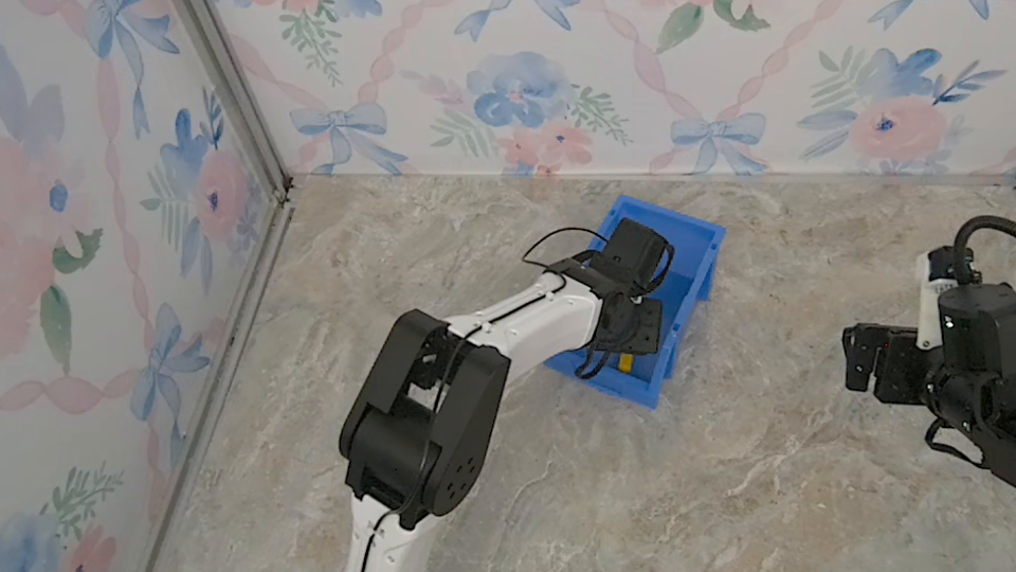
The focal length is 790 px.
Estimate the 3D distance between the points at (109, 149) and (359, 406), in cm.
50.9
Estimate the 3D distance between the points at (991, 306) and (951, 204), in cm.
66.2
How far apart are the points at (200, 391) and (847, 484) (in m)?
0.839
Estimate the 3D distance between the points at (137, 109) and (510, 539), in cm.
65.2
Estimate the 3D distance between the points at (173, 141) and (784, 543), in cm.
88.4
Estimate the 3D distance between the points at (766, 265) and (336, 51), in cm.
67.0
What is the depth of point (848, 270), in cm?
112.8
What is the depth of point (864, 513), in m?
0.903
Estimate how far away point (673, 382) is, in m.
1.007
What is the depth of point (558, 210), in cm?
119.1
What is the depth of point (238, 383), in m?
1.008
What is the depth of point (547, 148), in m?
1.217
